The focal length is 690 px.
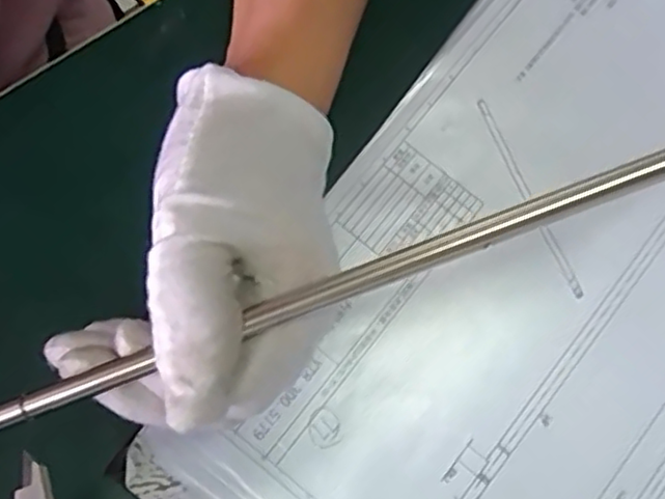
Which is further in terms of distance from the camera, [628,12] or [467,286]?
[628,12]

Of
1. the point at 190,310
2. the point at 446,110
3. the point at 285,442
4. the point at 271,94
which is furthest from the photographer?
the point at 446,110

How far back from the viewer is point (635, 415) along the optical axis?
0.866 ft

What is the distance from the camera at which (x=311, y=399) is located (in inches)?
10.10

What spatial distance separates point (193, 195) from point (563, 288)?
15.5 cm

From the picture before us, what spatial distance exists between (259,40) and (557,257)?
0.140 m

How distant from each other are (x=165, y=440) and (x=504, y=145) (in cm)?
17.5

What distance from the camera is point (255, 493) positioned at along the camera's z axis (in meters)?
0.247

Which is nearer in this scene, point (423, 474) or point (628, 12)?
point (423, 474)

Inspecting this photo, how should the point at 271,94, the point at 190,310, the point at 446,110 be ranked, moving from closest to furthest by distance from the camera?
1. the point at 190,310
2. the point at 271,94
3. the point at 446,110

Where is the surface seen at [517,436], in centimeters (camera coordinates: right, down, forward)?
(6.9, 7.0, 25.9)

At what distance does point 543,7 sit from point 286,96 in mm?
136

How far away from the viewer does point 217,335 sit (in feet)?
0.602

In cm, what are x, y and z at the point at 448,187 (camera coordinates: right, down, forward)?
(4.6, -2.5, 28.0)

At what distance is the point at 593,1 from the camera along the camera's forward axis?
297 millimetres

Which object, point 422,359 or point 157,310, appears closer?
point 157,310

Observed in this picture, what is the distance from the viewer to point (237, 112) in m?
0.213

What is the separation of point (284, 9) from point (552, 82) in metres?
0.119

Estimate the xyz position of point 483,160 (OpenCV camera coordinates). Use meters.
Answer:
(0.061, -0.036, 0.282)

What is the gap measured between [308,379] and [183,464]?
5.5 cm

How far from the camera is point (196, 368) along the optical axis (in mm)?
180

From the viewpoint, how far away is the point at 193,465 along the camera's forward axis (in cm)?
24.8

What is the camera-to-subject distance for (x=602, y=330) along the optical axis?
27.1cm
